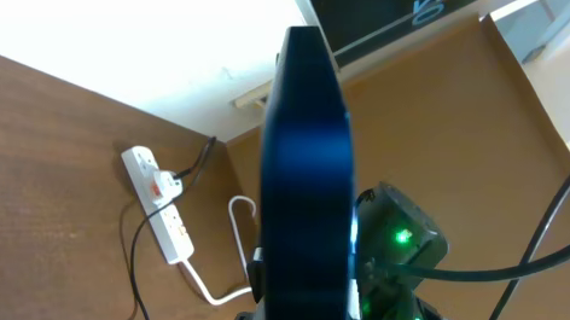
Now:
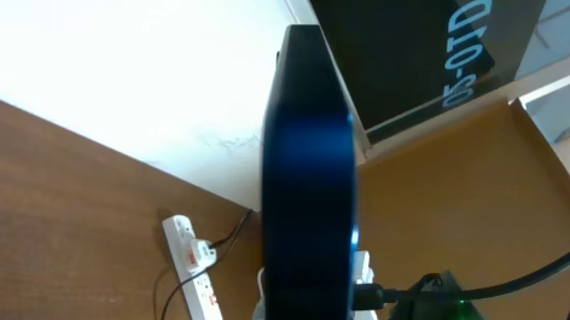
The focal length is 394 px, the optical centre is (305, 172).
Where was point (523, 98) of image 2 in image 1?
[494, 14]
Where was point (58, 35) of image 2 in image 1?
out of view
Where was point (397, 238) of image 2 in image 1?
[367, 162]
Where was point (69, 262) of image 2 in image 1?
[19, 199]
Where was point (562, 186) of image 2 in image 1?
[527, 105]
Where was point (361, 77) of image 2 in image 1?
out of view
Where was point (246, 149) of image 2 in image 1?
[209, 76]
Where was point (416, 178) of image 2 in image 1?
[384, 101]
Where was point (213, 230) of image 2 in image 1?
[176, 160]
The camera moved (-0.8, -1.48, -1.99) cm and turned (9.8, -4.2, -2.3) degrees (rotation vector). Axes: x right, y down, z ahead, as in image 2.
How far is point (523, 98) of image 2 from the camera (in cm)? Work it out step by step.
Match in image 1: (494, 14)
Lens distortion: small
Corrected for the turn = (494, 14) rotated by (-9.8, 4.2, 2.3) degrees = (525, 91)
Disparity in y = 91 - 98 = -7 px, too small to triangulate
Depth ~ 104.2 cm
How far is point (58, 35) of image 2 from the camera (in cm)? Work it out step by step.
Match in image 1: out of view, so can't triangulate
Depth ~ 43.0 cm
